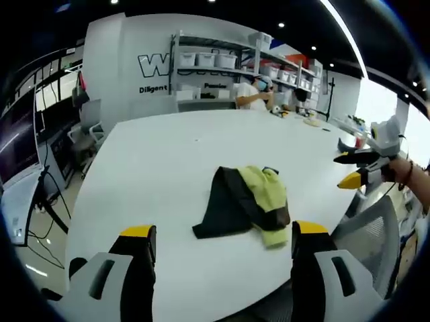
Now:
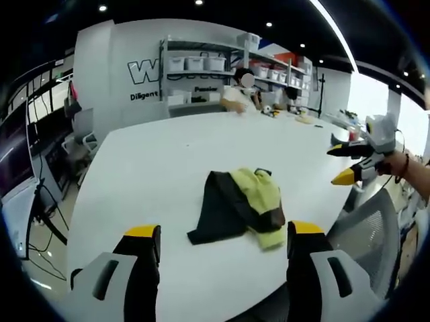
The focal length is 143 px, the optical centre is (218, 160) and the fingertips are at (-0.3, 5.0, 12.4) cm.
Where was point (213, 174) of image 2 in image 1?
[222, 169]
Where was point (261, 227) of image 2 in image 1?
[266, 225]
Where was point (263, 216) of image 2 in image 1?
[268, 214]
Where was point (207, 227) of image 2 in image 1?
[212, 222]
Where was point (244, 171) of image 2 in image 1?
[253, 168]
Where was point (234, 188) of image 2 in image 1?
[242, 184]
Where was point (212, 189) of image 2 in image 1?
[220, 184]
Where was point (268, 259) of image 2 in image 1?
[271, 257]
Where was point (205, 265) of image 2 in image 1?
[208, 260]
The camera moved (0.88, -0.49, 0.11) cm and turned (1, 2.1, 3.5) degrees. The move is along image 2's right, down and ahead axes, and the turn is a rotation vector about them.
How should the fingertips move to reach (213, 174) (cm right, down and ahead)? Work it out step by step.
Same point in image 1: (222, 169)
Lens distortion: small
Without the rotation = (222, 169) rotated by (-1, -2.1, -3.5) degrees = (217, 171)
Shift in x = 217 - 213 = 4 px, too small to triangulate
Depth ~ 34.4 cm
Right of the camera ~ -1.0 cm
Down from the camera ~ 3.2 cm
From the fingertips = (right, down, depth) - fingertips = (-1.0, 3.2, 34.4) - (-0.3, 5.0, 12.4) = (-0.7, -1.8, 22.0) cm
Between the fingers? no
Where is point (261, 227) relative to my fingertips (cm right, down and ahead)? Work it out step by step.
Same point in image 1: (266, 225)
Lens distortion: too large to triangulate
Depth ~ 24.4 cm
Right of the camera ~ 8.3 cm
Down from the camera ~ 12.9 cm
From the fingertips = (right, down, depth) - fingertips = (8.3, 12.9, 24.4) - (-0.3, 5.0, 12.4) = (8.6, 7.9, 12.0) cm
Between the fingers? no
